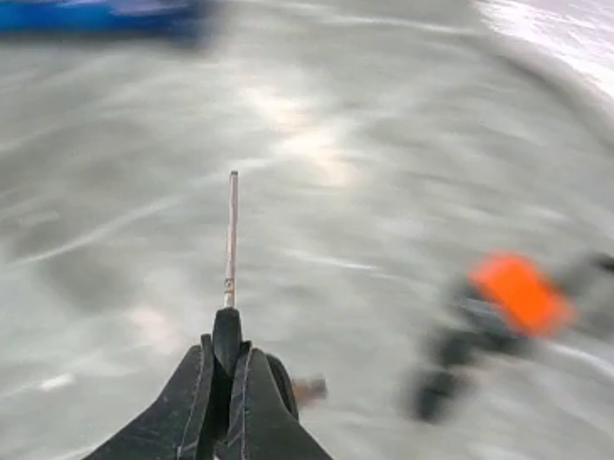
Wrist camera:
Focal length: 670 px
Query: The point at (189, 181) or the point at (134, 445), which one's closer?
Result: the point at (134, 445)
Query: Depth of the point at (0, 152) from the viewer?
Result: about 43 centimetres
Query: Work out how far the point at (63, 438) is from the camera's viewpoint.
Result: about 40 centimetres
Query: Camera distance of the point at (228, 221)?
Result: about 40 centimetres
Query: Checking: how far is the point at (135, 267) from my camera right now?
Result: about 41 centimetres
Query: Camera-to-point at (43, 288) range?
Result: about 42 centimetres
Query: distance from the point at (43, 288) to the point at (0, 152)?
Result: about 10 centimetres
